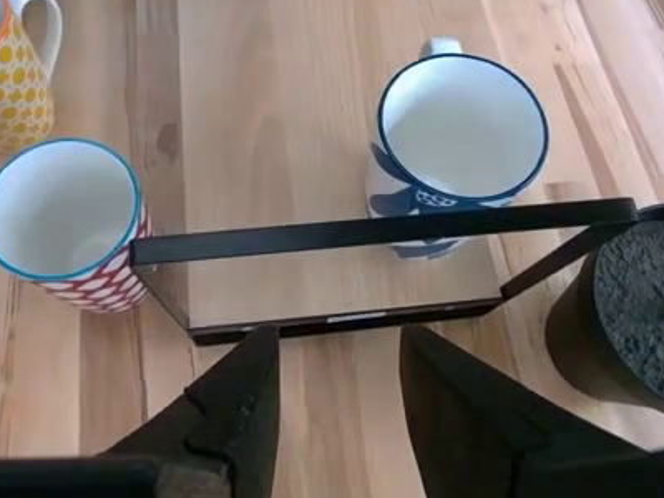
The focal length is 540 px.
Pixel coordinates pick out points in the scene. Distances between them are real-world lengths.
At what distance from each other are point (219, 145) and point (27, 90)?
0.14 m

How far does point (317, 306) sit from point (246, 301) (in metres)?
0.04

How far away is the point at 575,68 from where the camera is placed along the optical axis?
1.591 ft

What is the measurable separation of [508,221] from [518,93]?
0.317 feet

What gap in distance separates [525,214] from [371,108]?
207 mm

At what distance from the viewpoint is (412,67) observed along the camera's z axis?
278mm

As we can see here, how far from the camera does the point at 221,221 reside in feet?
1.16

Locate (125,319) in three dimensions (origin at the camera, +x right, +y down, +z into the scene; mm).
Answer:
(-145, 49, 366)

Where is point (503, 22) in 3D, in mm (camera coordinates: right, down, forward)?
(153, -203, 497)

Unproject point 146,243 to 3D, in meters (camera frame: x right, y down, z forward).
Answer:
(-0.069, -0.002, 0.197)

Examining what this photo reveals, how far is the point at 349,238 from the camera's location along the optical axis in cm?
20.9

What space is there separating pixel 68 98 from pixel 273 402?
43.0 cm

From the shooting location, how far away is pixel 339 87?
402 mm

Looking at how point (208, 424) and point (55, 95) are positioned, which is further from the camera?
point (55, 95)

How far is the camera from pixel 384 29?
0.43 metres

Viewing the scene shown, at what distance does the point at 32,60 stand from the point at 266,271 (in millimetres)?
219

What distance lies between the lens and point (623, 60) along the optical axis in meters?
0.49

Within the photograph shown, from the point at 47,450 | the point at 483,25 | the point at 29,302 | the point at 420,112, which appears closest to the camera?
the point at 420,112

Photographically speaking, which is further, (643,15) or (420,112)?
(643,15)

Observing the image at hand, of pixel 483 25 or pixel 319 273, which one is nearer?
pixel 319 273

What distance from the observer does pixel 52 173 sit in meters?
0.30

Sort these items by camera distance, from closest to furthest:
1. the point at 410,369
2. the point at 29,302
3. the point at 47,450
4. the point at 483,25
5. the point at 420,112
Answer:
the point at 410,369, the point at 420,112, the point at 47,450, the point at 29,302, the point at 483,25

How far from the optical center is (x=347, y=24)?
42.6 cm
